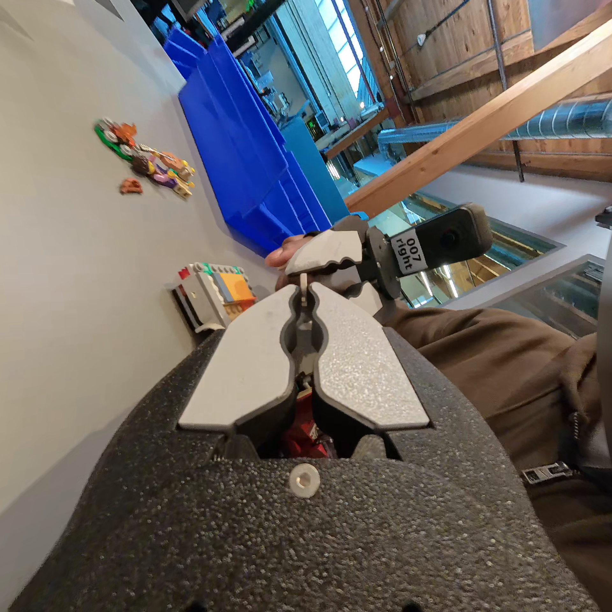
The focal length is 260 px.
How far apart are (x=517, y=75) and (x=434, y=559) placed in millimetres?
4347

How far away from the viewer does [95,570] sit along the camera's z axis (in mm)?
39

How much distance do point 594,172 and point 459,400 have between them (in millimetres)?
3814

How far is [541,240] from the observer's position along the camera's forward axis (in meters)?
2.299

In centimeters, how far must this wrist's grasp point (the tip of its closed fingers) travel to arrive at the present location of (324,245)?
4.7

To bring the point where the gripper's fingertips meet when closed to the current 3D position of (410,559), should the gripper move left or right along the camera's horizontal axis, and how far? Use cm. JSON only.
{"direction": "right", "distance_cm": 1.7}

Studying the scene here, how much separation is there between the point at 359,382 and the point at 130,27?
58.0 centimetres

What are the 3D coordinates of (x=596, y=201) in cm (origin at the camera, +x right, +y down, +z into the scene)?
(254.2, -91.4, 224.9)

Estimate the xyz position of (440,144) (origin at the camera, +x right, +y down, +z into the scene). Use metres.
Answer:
(0.810, -0.967, 1.541)

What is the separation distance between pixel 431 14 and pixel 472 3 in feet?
2.949

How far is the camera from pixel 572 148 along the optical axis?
2.754m

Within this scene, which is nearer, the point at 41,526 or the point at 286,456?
the point at 41,526

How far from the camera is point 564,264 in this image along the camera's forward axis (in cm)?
198.5

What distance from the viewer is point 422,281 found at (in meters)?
4.092

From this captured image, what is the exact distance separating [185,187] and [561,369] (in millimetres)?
457

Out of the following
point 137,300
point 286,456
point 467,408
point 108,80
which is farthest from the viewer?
point 108,80

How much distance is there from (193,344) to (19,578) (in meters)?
0.113

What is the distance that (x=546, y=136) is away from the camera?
1971mm

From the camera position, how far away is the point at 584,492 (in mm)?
220

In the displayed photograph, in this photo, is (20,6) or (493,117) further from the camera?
(493,117)

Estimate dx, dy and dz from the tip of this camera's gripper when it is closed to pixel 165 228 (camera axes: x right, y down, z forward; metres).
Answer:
(-0.113, -0.054, 0.065)

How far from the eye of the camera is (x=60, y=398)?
0.322ft

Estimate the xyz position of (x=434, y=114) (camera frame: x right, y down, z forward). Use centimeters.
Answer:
(229.8, -342.0, 458.8)

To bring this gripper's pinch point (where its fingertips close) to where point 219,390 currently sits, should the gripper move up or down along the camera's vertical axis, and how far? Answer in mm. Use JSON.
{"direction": "down", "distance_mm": 33}

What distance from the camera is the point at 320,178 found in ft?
2.820

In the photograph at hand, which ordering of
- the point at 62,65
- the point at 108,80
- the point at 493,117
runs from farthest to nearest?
the point at 493,117
the point at 108,80
the point at 62,65
